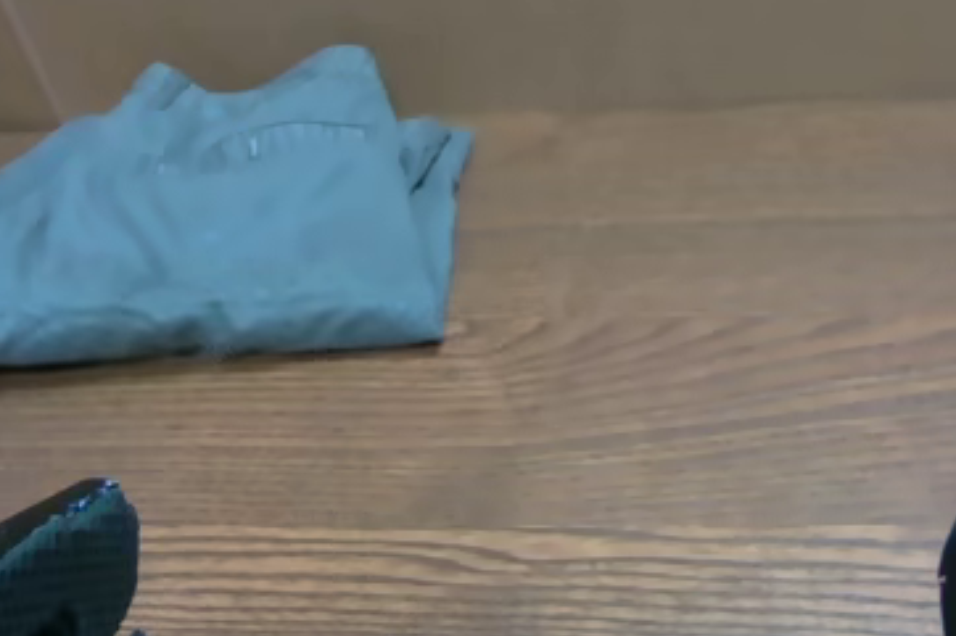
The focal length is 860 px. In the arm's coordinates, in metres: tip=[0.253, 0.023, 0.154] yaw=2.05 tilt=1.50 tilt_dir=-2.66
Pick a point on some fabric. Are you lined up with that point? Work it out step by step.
Fabric: pixel (223, 222)
Where the gripper would land if lowered vertically: below the image
Gap right in the image ≈ -0.172 m
Gap up in the image ≈ 0.316 m
Image right, in the arm's axes = (cos(yaw), sin(yaw)) = (cos(2.05), sin(2.05)) = (-0.461, 0.887)
Image up, in the arm's axes = (-sin(yaw), cos(yaw)) = (-0.887, -0.461)
Move = gap right × image right + gap up × image up = -0.172 × (-0.461, 0.887) + 0.316 × (-0.887, -0.461) = (-0.201, -0.298) m
Target = tip + move = (0.253, 0.023) + (-0.201, -0.298) = (0.052, -0.275) m
Distance to move = √((-0.201)² + (-0.298)²) = 0.359 m
Lined up (within 0.02 m)? 0.359 ≥ 0.02, so no
